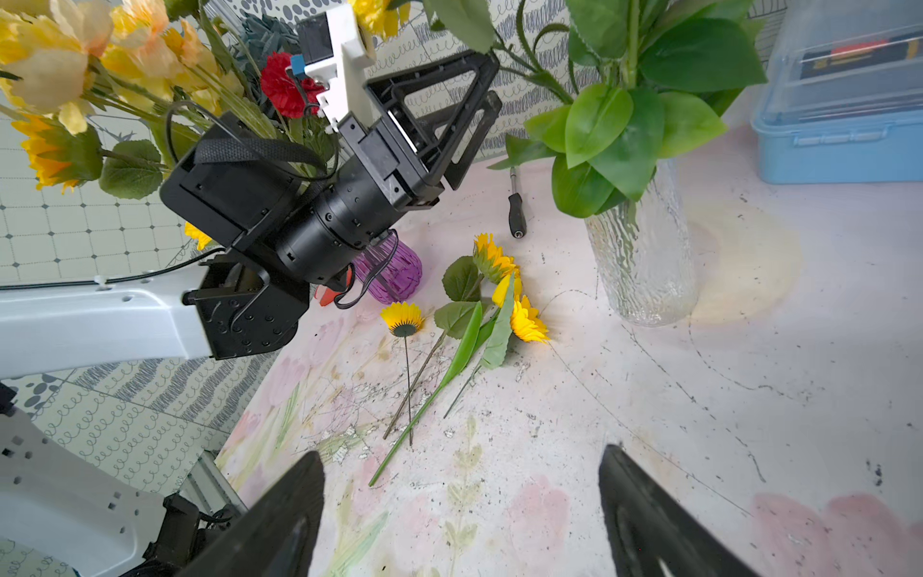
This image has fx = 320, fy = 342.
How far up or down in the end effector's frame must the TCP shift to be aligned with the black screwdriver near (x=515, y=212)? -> down 4.8 centimetres
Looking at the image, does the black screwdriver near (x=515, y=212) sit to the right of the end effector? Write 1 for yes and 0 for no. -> 1
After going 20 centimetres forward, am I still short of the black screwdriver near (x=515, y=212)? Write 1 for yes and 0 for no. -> 1
